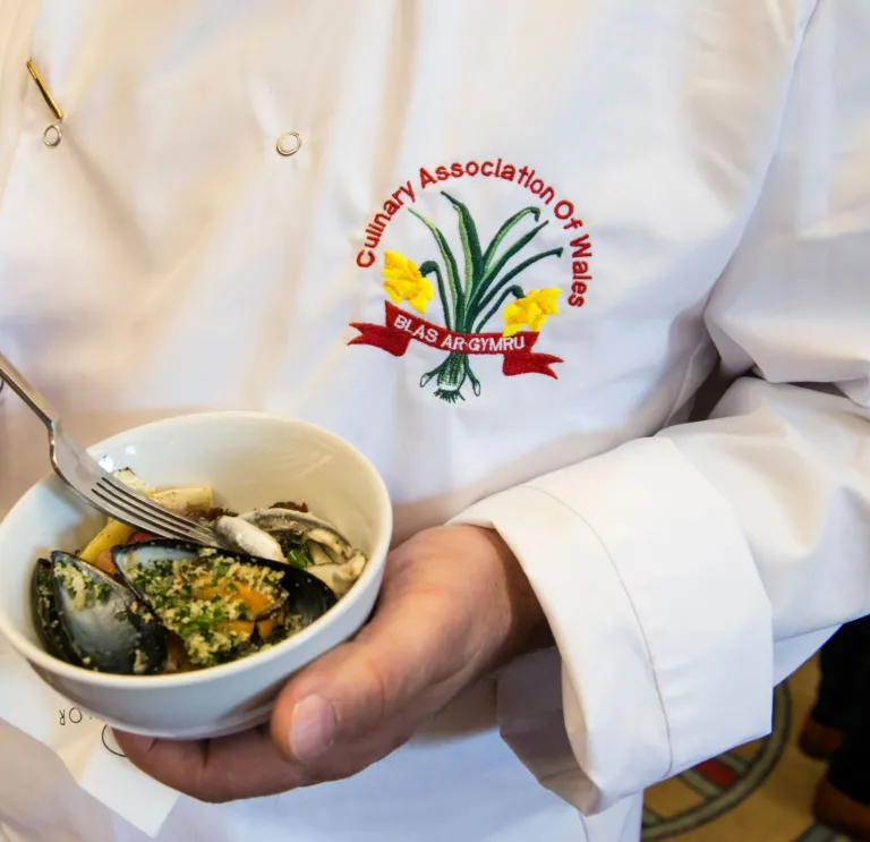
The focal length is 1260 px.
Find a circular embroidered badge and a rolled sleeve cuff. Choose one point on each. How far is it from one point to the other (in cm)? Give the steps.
Circular embroidered badge: at (474, 272), depth: about 45.1 cm
Rolled sleeve cuff: at (632, 622), depth: about 44.9 cm
Gap across the image: about 13.7 cm
Depth gap = 45.1 - 44.9 = 0.2 cm
Distance = sqrt(gap across the image^2 + depth gap^2) = sqrt(13.7^2 + 0.2^2) = 13.7 cm
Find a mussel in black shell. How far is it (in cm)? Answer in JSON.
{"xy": [94, 619], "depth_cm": 40.4}
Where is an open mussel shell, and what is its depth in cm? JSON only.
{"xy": [291, 577], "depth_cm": 41.3}
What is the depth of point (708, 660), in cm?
45.7
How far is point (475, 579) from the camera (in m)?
0.445
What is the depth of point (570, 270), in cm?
45.8
